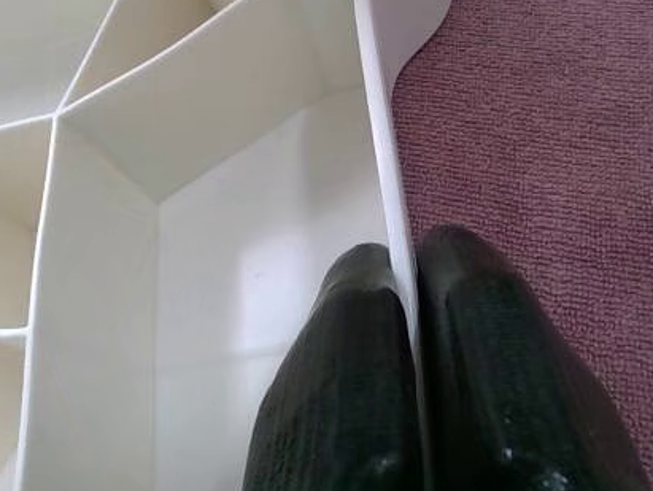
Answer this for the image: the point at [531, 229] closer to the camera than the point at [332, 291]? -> no
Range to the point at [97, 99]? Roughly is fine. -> 127 millimeters
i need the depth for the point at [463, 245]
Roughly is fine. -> 83 millimeters
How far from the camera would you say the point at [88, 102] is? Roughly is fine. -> 127 millimeters
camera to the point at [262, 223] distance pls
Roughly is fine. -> 144 millimeters
